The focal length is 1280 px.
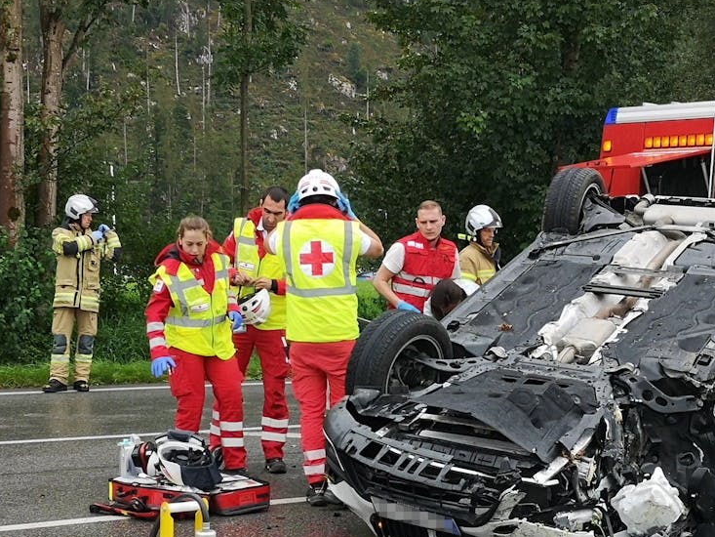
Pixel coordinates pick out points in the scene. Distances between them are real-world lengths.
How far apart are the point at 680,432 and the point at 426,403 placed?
1333 mm

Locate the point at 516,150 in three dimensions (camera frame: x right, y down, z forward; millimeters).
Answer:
(2513, -1850, 20319)

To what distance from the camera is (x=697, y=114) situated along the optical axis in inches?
562

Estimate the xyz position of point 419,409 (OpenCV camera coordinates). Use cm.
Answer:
(31, 71, 639)

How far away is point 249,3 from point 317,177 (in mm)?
14843

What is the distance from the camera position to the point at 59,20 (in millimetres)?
18511

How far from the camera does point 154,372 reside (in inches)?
298

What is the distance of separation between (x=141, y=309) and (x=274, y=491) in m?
10.0

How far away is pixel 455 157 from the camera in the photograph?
21518mm

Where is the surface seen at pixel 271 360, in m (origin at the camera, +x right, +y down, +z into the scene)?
(-0.59, 0.64, 8.80)

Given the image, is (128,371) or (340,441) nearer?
(340,441)

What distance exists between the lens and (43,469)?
852 centimetres

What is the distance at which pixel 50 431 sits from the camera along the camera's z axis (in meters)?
10.2

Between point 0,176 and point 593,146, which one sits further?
point 593,146

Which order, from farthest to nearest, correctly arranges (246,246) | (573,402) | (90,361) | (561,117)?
(561,117) → (90,361) → (246,246) → (573,402)

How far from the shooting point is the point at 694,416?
21.4ft

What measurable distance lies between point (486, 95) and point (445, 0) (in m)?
2.45

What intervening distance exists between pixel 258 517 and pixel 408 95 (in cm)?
1618

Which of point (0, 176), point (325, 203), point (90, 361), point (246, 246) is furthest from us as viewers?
point (0, 176)

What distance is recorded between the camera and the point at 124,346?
53.0 ft

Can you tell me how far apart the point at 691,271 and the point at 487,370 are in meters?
1.68

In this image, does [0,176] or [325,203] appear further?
[0,176]

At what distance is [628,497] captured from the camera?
19.9ft
